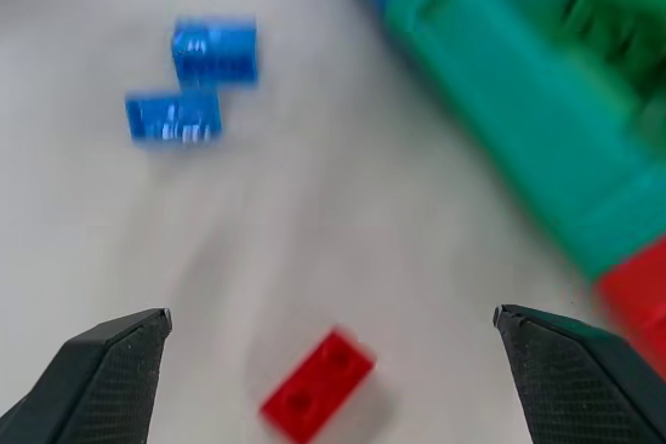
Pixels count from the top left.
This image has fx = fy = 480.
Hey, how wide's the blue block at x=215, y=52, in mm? 31
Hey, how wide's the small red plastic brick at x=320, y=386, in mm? 16
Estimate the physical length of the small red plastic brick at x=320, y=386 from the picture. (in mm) 32
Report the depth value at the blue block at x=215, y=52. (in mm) 177
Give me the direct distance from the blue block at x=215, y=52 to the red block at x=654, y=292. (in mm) 161
